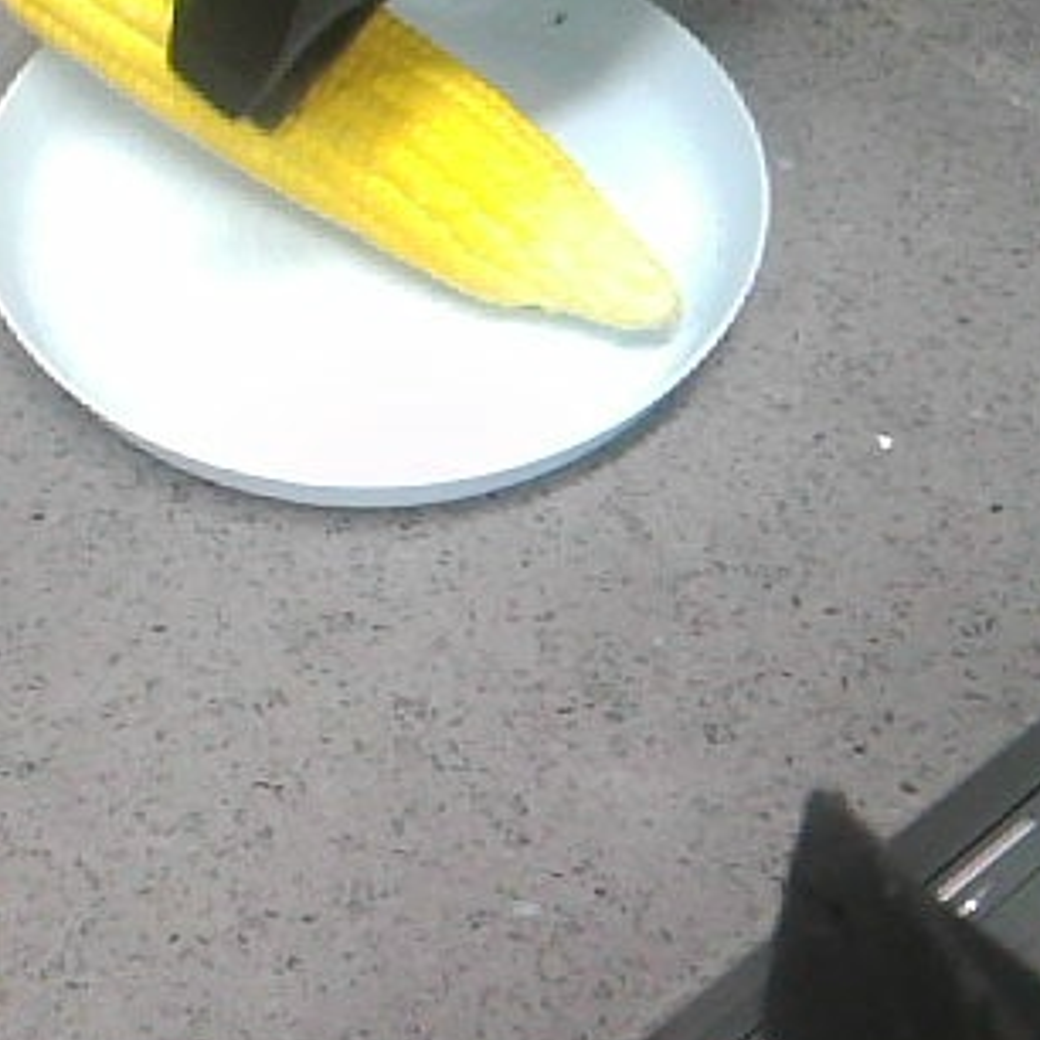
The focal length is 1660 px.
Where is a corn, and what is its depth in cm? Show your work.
Location: (402, 147)
Opposite edges: (279, 189), (389, 18)
Size in the image = √((389 − 279)² + (189 − 18)²) = 203 px
Real size ≈ 4.4 cm
Distance from the camera = focal length × real size ÷ size in the image = 1660 × 4.4 ÷ 203 = 36.0 cm
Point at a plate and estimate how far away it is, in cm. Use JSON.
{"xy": [229, 327], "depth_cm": 37.9}
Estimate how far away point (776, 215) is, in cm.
40.5
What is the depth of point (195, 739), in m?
0.326
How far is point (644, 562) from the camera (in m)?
0.348
